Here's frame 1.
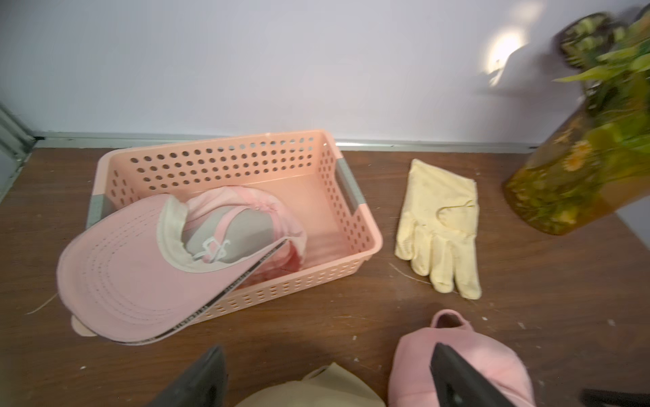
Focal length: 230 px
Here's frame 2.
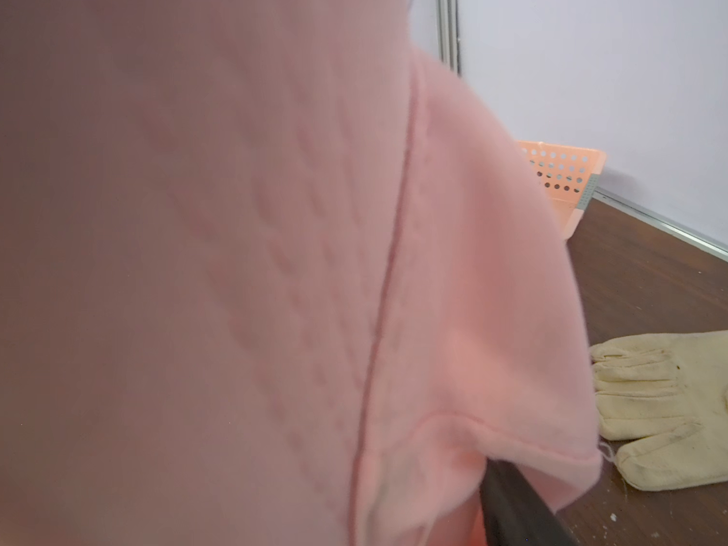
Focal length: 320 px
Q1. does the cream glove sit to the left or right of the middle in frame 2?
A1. right

